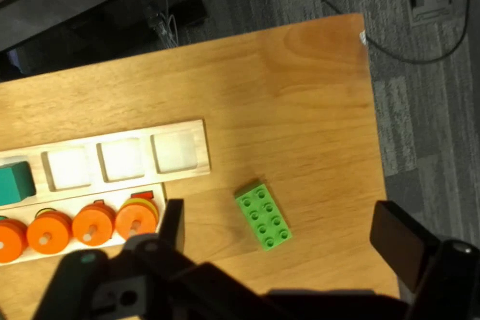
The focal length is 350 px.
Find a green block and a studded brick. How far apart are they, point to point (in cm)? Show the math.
Green block: at (8, 184), depth ≈ 30.3 cm
Studded brick: at (263, 216), depth ≈ 34.7 cm
Offset across the image ≈ 22.7 cm
Depth offset = 34.7 - 30.3 = 4.4 cm
Straight-line distance = √(offset across the image² + depth offset²) = √(22.7² + 4.4²) = 23.1 cm
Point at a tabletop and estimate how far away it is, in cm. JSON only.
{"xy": [313, 96], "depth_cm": 35.2}
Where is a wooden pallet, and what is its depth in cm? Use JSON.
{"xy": [121, 158], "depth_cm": 34.1}
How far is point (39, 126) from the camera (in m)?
0.332
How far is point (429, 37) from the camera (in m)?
1.243
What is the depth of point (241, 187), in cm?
36.0
